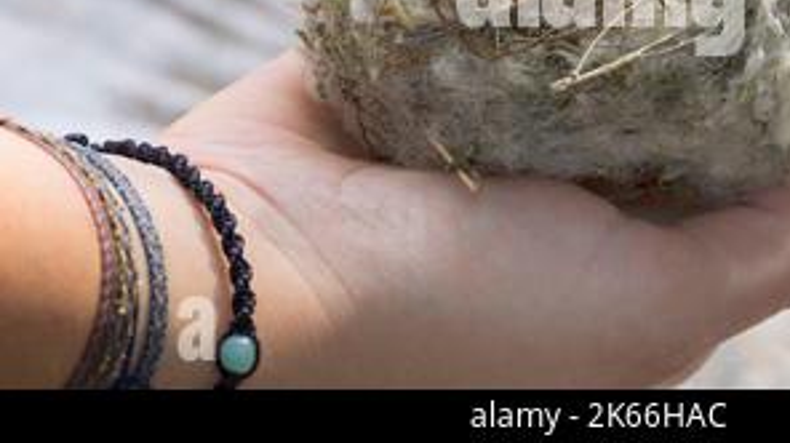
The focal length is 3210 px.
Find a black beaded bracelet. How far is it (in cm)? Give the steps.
Pixel: (233, 249)
Opposite edges: (153, 145), (257, 366)
Span in pixels = sqrt((257 - 153)^2 + (366 - 145)^2) = 244 px
Actual span: about 3.9 cm
Depth = focal length * actual span / span in pixels = 3210 * 3.9 / 244 = 51.3 cm
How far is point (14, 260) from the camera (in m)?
0.492
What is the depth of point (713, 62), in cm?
53.2
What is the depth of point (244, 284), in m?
0.517
